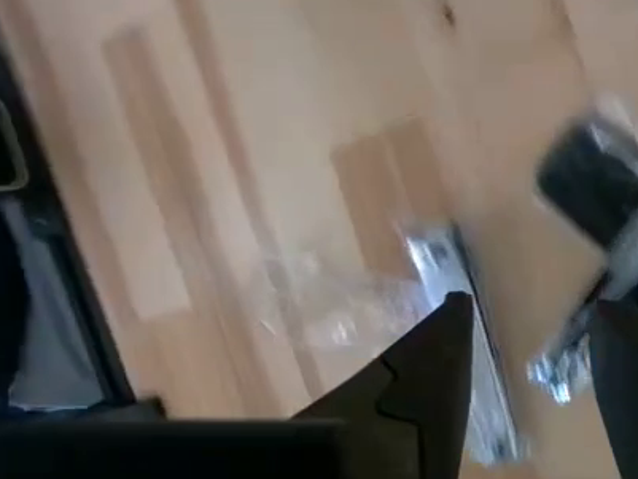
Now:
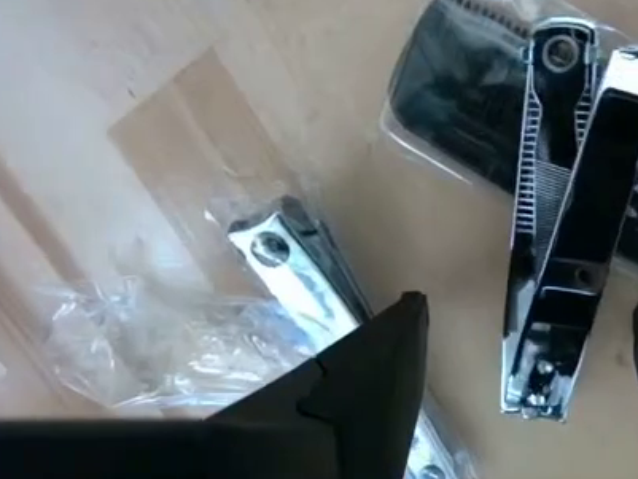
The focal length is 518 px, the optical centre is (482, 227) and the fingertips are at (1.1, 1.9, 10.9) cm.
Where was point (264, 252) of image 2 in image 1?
[425, 251]
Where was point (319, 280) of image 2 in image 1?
[462, 279]
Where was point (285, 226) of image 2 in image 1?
[450, 241]
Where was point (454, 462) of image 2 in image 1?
[517, 441]
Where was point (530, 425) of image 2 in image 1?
[569, 412]
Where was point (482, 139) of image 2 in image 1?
[596, 212]
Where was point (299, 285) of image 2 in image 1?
[445, 277]
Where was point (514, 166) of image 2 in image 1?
[613, 232]
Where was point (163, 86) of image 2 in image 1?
[377, 134]
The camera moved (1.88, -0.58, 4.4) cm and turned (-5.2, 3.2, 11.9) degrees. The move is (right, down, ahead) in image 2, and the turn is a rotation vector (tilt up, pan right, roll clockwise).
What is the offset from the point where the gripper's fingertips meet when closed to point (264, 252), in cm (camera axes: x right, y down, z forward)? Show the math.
In image 1: (425, 251)
Lens distortion: small
Corrected for the turn = (425, 251) rotated by (5.2, -3.2, -11.9) degrees = (397, 219)
Disparity in x = 397 - 264 = 133 px
Pixels from centre = 397 - 482 = -85 px
Depth = (focal length · move right - pixels from centre · move ahead) / disparity = (518 · 1.88 - (-85) · 4.4) / 133 = (973.84 - (-374)) / 133 = 1347.84 / 133 = 10.1 cm
Right of the camera = (x - centre x) · depth / focal length = (264 - 482) · 10.1 / 518 = -4.3 cm
Down from the camera = (y - centre y) · depth / focal length = (252 - 227) · 10.1 / 518 = 0.5 cm
From the fingertips = (right, down, depth) - fingertips = (-4.3, 0.5, 10.1) - (1.1, 1.9, 10.9) = (-5.4, -1.4, -0.8) cm
Between the fingers? no
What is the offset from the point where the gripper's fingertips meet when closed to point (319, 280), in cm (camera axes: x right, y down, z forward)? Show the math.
In image 1: (462, 279)
Lens distortion: small
Corrected for the turn = (462, 279) rotated by (5.2, -3.2, -11.9) degrees = (440, 238)
Disparity in x = 440 - 319 = 121 px
Pixels from centre = 440 - 482 = -42 px
Depth = (focal length · move right - pixels from centre · move ahead) / disparity = (518 · 1.88 - (-42) · 4.4) / 121 = (973.84 - (-184.8)) / 121 = 1158.64 / 121 = 9.6 cm
Right of the camera = (x - centre x) · depth / focal length = (319 - 482) · 9.6 / 518 = -3.0 cm
Down from the camera = (y - centre y) · depth / focal length = (280 - 227) · 9.6 / 518 = 1.0 cm
From the fingertips = (right, down, depth) - fingertips = (-3.0, 1.0, 9.6) - (1.1, 1.9, 10.9) = (-4.1, -0.9, -1.3) cm
Between the fingers? maybe
